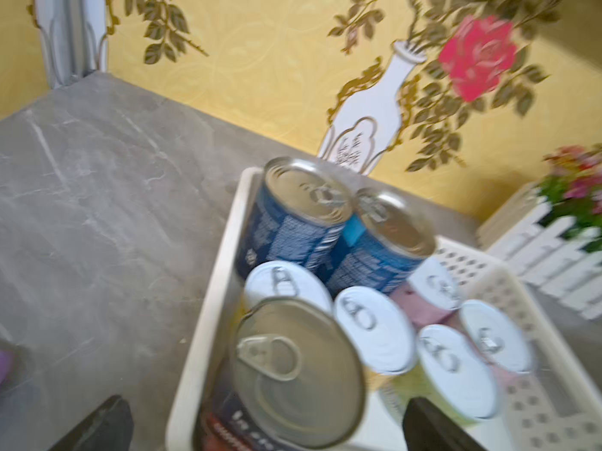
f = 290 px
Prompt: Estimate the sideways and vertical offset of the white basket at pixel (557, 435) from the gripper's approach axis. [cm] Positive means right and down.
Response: [26.9, 17.2]

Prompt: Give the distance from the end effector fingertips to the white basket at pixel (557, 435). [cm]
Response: 33.4

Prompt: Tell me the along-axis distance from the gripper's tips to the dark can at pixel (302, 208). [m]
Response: 0.163

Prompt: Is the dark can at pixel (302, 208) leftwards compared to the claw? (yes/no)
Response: No.

